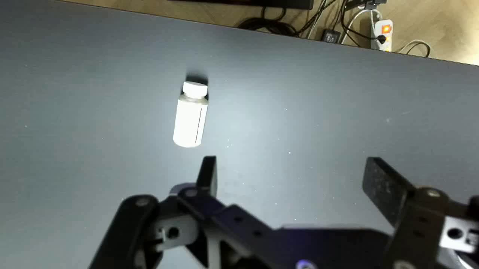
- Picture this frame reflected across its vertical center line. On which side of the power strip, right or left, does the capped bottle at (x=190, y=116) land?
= right
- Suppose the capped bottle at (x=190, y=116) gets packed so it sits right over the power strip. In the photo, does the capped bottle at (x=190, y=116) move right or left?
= right
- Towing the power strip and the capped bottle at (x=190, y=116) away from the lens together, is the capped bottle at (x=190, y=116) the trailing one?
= yes
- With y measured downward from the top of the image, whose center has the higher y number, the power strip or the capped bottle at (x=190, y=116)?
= the capped bottle
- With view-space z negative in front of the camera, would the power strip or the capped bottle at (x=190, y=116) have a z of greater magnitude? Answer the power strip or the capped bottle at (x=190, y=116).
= the power strip
